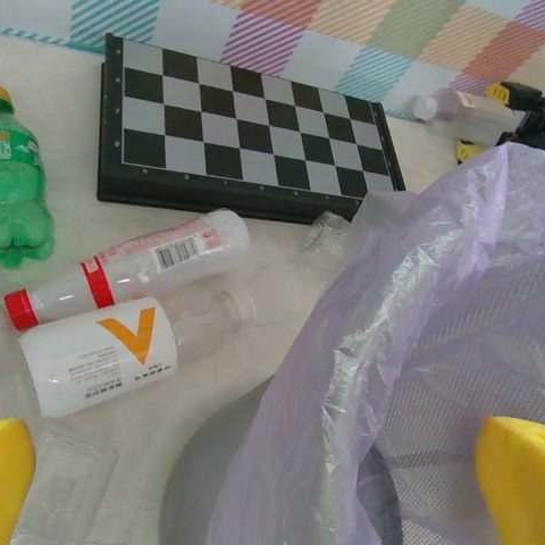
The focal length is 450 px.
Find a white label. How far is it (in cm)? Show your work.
Pixel: (89, 358)
Endpoints: (32, 376), (172, 334)
Span in pixels = √((172 - 32)² + (376 - 334)²) = 146 px
True span ≈ 9.7 cm
Depth = focal length · true span / span in pixels = 450 · 9.7 / 146 = 29.9 cm
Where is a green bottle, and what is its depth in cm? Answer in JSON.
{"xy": [10, 227], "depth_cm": 33.3}
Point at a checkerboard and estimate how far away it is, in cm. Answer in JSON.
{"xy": [202, 135], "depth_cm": 45.5}
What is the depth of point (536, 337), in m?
0.248
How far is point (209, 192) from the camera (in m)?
0.437
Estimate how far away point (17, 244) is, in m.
0.339
